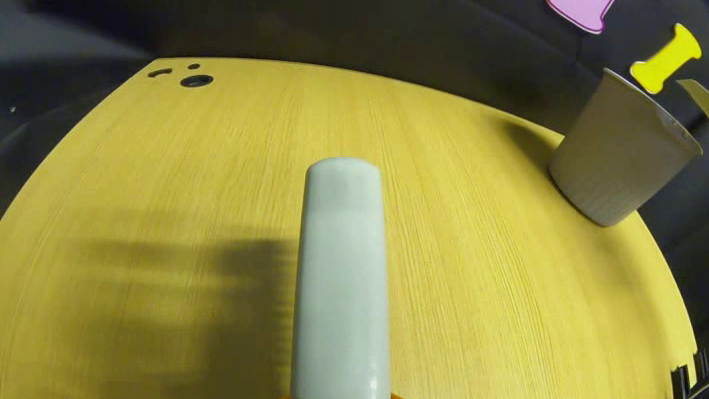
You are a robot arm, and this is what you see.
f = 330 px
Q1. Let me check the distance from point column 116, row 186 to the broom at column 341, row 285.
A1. About 0.274m.

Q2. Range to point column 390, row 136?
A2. About 0.417m.

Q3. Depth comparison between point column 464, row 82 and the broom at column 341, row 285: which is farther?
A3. Point column 464, row 82.

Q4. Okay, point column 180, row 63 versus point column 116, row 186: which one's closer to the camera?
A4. Point column 116, row 186.

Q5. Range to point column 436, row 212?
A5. About 0.326m.

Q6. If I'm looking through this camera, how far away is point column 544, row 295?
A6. About 0.279m.

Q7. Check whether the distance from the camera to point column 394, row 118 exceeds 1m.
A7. No.

